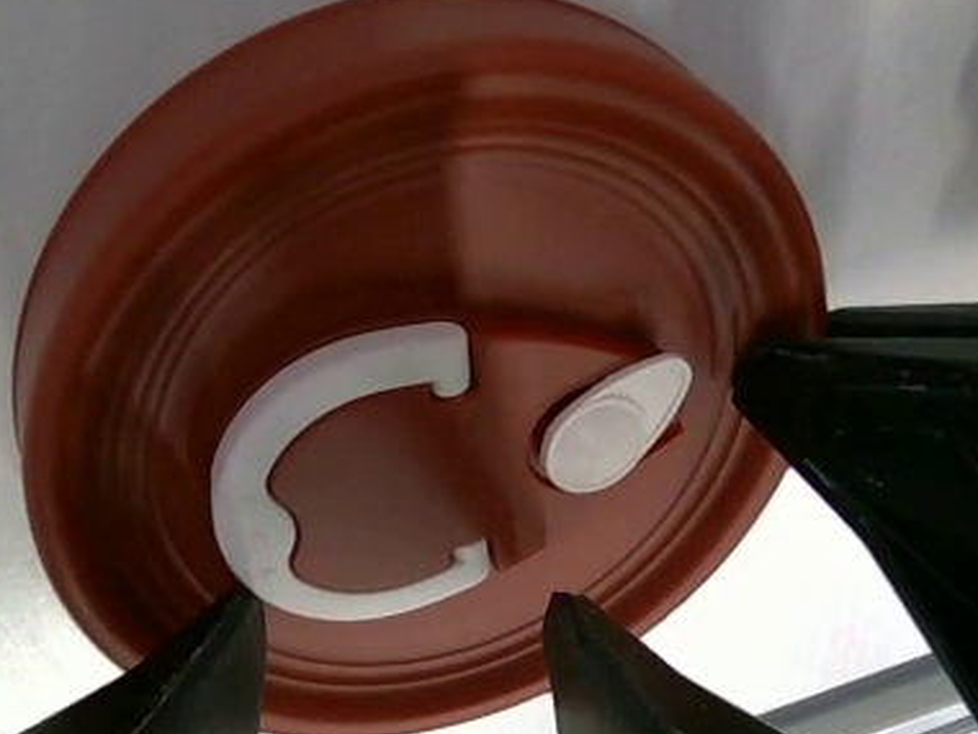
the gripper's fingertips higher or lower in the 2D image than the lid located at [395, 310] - lower
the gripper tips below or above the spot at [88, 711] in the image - above
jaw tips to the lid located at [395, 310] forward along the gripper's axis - 14 mm
